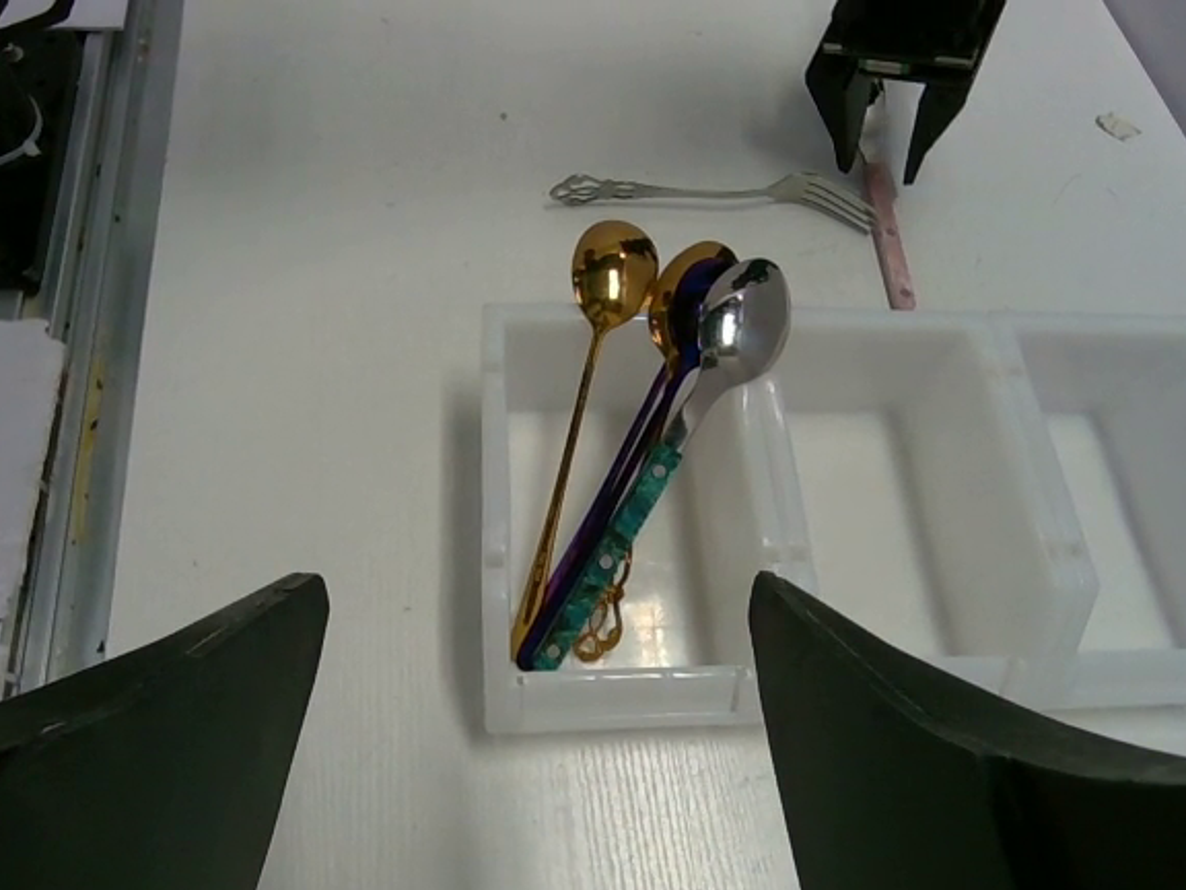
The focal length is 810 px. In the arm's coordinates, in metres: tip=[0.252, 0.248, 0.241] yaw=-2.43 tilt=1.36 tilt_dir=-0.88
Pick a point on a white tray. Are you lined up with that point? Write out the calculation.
White tray: pixel (915, 464)
Going straight down, the gripper lands at: (498, 780)
Offset right in the picture ≈ 0.213 m
Offset up in the picture ≈ 0.164 m
Picture right, in the arm's axes = (cos(yaw), sin(yaw)) = (cos(-2.43), sin(-2.43)) = (-0.757, -0.653)
Picture up, in the arm's axes = (-sin(yaw), cos(yaw)) = (0.653, -0.757)
Move = offset right × picture right + offset up × picture up = 0.213 × (-0.757, -0.653) + 0.164 × (0.653, -0.757) = (-0.054, -0.263) m
Goal = tip + move = (0.252, 0.248) + (-0.054, -0.263) = (0.198, -0.015) m
Distance to move = √((-0.054)² + (-0.263)²) = 0.268 m
Lined up (within 0.02 m)? 0.268 ≥ 0.02, so no
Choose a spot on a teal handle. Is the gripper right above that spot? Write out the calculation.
Teal handle: pixel (604, 561)
Going straight down, the gripper lands at: (498, 780)
Offset right in the picture ≈ 0.041 m
Offset up in the picture ≈ 0.087 m
Picture right, in the arm's axes = (cos(yaw), sin(yaw)) = (cos(-2.43), sin(-2.43)) = (-0.757, -0.653)
Picture up, in the arm's axes = (-sin(yaw), cos(yaw)) = (0.653, -0.757)
Move = offset right × picture right + offset up × picture up = 0.041 × (-0.757, -0.653) + 0.087 × (0.653, -0.757) = (0.026, -0.093) m
Goal = tip + move = (0.252, 0.248) + (0.026, -0.093) = (0.278, 0.155) m
Distance to move = √(0.026² + (-0.093)²) = 0.097 m
Lined up (within 0.02 m)? 0.097 ≥ 0.02, so no
